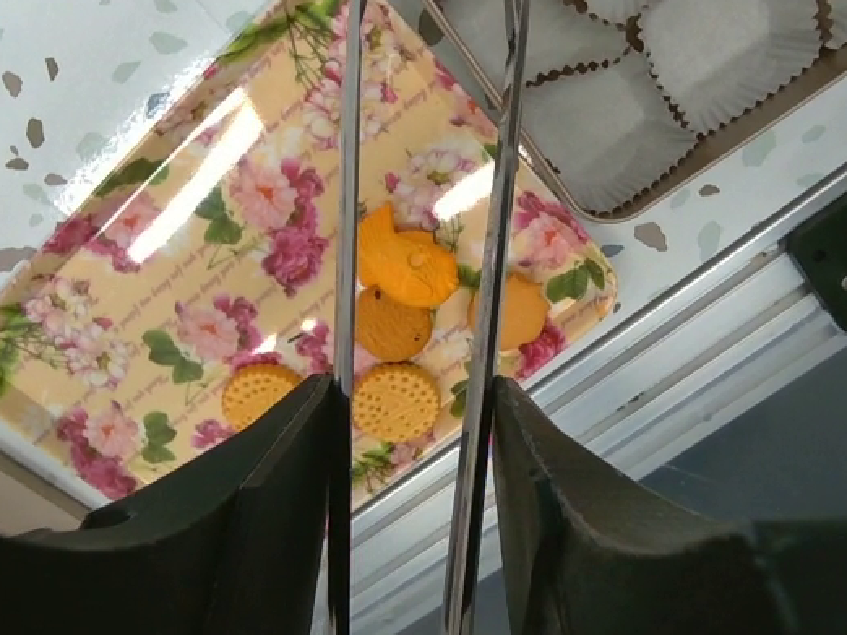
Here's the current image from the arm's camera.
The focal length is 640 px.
**If the photo were rotated 90 degrees clockwise, would the orange fish-shaped cookie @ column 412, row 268 appear above or below the white paper cup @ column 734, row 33?**
above

**If this picture were rotated 180 degrees, would the white paper cup end up to the left or right of the orange fish-shaped cookie?**
left

**If the robot collected items in top-down order as shown in the photo, which of the orange fish-shaped cookie or the white paper cup would be collected earlier?**
the white paper cup

